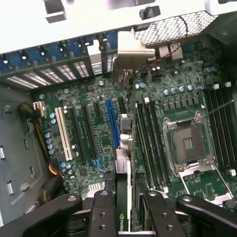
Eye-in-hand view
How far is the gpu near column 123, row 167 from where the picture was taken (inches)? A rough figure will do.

6 inches.

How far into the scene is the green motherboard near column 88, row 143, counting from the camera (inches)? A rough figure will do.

13 inches.

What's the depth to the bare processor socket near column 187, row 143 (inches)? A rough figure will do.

13 inches.

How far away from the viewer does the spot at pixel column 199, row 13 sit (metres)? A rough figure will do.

0.22 metres.

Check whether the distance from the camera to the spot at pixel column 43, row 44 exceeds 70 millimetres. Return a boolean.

True

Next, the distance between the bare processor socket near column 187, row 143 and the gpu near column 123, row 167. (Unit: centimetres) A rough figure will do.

22 centimetres.

